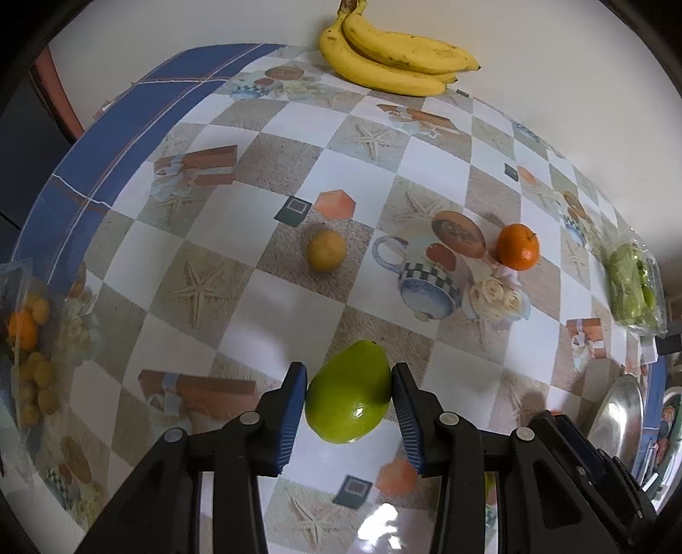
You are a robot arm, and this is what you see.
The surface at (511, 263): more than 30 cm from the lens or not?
no
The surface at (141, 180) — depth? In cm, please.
It's about 17.9 cm away.
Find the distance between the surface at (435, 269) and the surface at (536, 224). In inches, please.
I get 6.0 in.
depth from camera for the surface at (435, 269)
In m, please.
Somewhere near 0.186 m.
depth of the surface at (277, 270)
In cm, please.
Approximately 17.3 cm.
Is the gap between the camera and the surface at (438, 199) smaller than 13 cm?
no
